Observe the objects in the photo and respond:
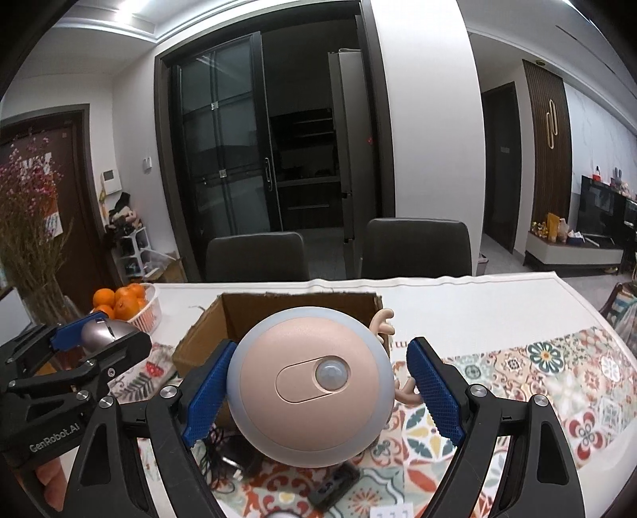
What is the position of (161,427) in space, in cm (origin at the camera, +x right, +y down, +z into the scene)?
(-4.8, 4.6, 5.1)

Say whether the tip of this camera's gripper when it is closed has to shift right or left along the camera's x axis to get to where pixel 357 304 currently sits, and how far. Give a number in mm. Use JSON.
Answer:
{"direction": "right", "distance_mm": 46}

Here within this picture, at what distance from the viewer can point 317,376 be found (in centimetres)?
8.4

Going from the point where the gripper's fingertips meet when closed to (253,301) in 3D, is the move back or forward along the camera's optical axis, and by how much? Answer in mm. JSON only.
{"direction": "forward", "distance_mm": 214}

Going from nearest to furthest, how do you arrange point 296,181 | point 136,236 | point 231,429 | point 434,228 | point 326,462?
point 326,462
point 231,429
point 434,228
point 136,236
point 296,181

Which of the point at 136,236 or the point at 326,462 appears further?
the point at 136,236

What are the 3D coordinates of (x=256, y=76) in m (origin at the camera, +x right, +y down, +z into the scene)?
(-0.412, -1.246, 1.134)

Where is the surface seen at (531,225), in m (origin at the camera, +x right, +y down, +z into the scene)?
(2.223, -0.523, 1.866)

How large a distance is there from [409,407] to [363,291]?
0.344 m

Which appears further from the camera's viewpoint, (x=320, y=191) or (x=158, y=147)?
(x=320, y=191)

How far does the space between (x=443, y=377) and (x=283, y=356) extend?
61 millimetres

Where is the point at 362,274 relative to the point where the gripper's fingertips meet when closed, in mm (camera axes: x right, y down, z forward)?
(137, -36, 719)

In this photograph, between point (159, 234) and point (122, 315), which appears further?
point (159, 234)

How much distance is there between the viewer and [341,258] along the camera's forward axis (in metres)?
2.555

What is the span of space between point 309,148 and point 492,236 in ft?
9.429

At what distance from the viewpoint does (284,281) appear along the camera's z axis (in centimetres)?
69.0

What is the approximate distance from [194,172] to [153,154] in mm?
381

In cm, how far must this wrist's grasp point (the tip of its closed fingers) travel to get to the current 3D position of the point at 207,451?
26.8

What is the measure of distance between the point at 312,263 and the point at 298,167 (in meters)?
1.617

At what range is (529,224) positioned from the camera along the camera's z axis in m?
1.889

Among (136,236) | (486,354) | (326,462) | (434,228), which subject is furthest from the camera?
(136,236)

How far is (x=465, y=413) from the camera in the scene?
0.197ft

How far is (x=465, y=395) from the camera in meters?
0.066

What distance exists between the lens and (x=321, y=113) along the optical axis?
111.10 inches

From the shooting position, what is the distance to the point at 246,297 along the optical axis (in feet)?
1.123

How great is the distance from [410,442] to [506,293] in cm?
47.8

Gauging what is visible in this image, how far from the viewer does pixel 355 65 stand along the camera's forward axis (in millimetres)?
1132
